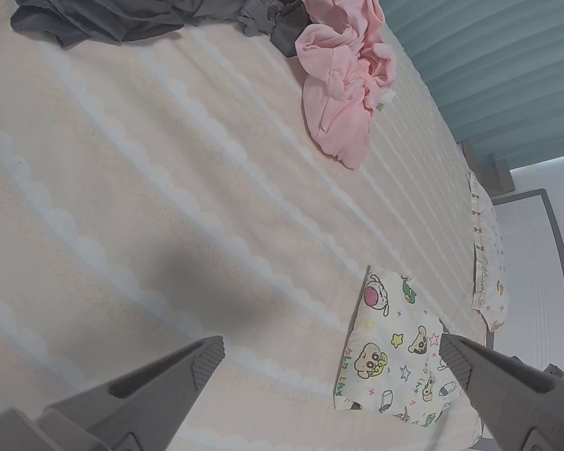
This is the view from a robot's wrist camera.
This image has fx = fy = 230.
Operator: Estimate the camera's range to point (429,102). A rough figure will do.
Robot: 33 in.
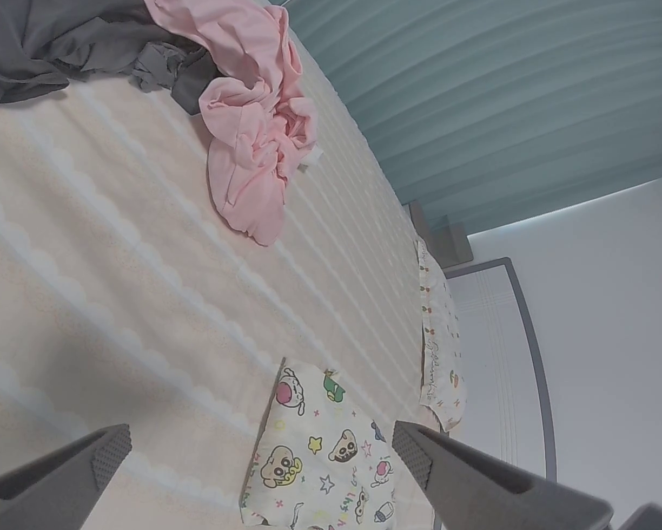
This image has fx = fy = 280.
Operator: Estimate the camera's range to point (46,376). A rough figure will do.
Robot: 4 in.
